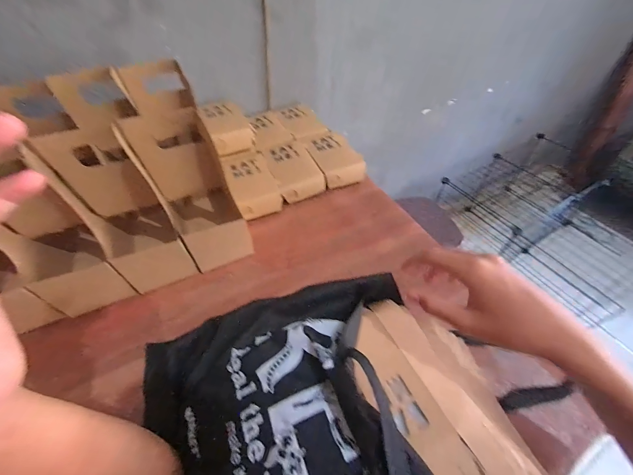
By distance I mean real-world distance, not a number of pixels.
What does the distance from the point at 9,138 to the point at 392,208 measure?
49.5 centimetres

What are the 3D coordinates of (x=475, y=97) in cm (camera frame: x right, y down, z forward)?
(62.4, -54.8, 107.2)

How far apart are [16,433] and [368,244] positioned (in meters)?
0.44

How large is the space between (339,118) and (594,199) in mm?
1674

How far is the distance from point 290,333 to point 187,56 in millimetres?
614

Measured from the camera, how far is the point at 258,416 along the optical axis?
0.877ft

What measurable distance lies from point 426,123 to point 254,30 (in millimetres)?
775

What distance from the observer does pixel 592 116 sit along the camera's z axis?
1.49 meters

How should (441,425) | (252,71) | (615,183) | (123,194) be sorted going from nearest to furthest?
(441,425), (123,194), (252,71), (615,183)

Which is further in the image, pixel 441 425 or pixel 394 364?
pixel 394 364

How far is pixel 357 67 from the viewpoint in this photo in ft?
2.46

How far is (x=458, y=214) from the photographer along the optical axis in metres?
1.46

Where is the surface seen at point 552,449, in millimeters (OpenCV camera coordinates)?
(258, 232, 301)

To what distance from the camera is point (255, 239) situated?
0.49 m

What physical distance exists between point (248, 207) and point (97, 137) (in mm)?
234

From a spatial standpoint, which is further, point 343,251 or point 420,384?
point 343,251

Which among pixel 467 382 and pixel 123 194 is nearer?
pixel 467 382

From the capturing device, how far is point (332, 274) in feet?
1.55

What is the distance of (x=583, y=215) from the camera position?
4.800ft

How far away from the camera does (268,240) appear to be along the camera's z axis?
491 millimetres

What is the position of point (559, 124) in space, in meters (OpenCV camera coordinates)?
(1.325, -0.617, 1.495)

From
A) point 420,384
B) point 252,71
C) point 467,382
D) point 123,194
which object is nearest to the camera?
point 420,384

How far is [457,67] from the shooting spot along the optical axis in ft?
3.32
